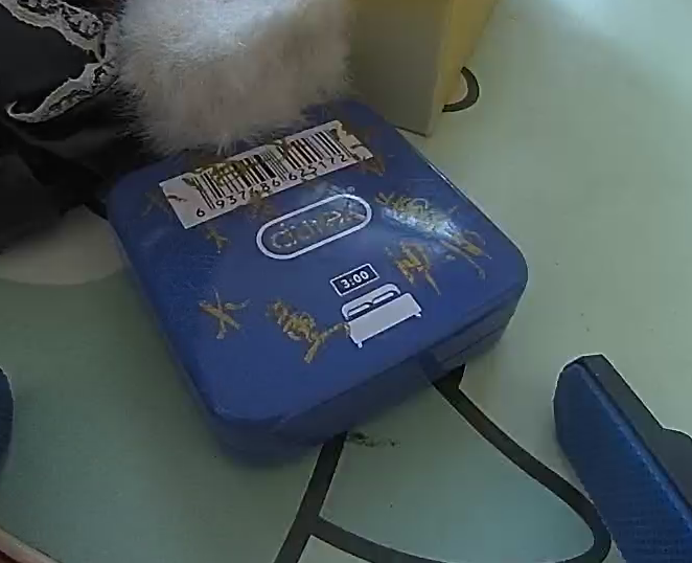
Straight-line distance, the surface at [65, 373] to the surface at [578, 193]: 136 millimeters.
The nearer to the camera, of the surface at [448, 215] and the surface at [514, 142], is the surface at [448, 215].
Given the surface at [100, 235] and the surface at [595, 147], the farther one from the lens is the surface at [595, 147].
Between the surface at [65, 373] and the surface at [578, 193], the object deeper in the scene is the surface at [578, 193].
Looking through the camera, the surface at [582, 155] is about 176 millimeters away.
